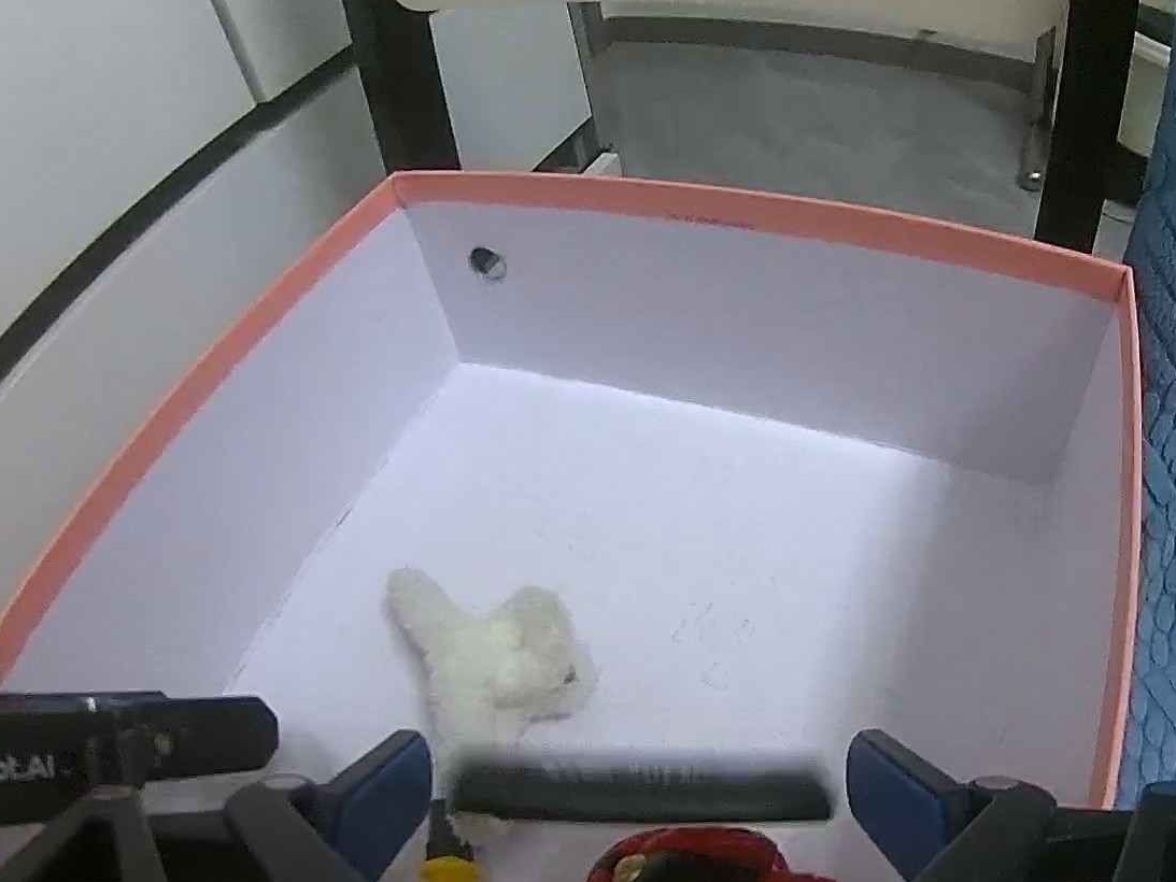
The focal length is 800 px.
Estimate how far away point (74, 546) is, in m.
0.23
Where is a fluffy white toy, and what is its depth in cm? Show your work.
Position in the image: (498, 671)
Edges: (426, 676), (574, 633)
Size in pixels = √((574 - 426)² + (676 - 633)²) = 154 px
True size ≈ 5.4 cm
Depth = focal length × true size / size in pixels = 800 × 5.4 / 154 = 28.1 cm
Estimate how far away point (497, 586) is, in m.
0.33
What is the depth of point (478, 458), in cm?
37.4
